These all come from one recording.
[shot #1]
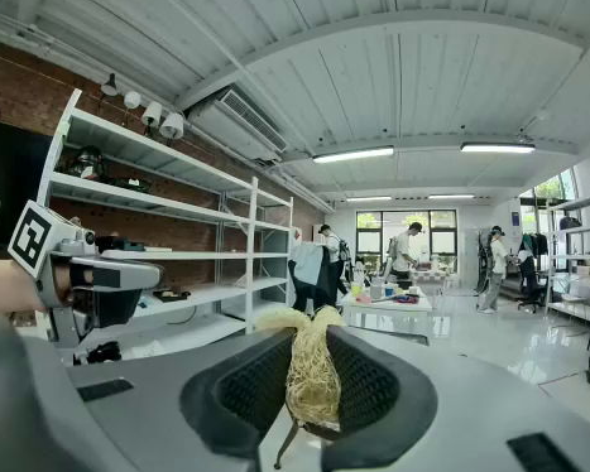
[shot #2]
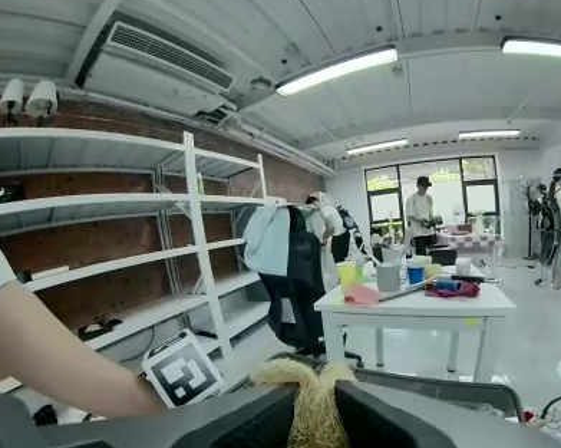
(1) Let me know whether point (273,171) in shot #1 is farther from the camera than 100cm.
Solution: yep
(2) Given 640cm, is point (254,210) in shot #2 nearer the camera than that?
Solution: yep
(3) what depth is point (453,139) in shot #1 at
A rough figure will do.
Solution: 212cm, roughly.
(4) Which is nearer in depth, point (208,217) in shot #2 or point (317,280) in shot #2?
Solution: Should be point (317,280) in shot #2.
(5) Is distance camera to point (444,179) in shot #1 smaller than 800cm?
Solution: yep
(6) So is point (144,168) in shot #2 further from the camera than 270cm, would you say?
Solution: nope
